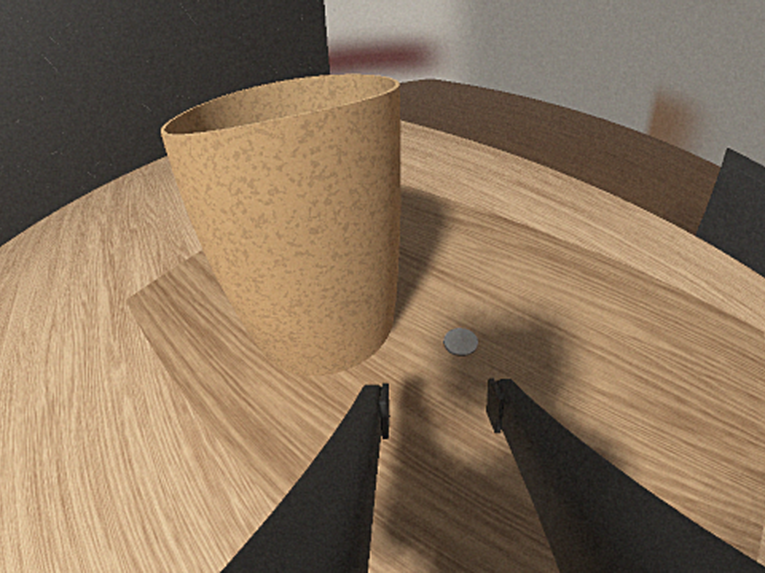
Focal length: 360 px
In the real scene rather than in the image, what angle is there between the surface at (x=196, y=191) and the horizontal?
Approximately 88°.
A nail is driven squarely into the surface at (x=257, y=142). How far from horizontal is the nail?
Approximately 0°.
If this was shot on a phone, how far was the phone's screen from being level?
Approximately 49°.
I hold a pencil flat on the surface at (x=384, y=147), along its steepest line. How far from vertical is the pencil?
Approximately 1°.
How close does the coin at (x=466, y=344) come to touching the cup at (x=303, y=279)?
Approximately 1 in.
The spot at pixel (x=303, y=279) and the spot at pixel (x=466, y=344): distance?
Approximately 4 in.
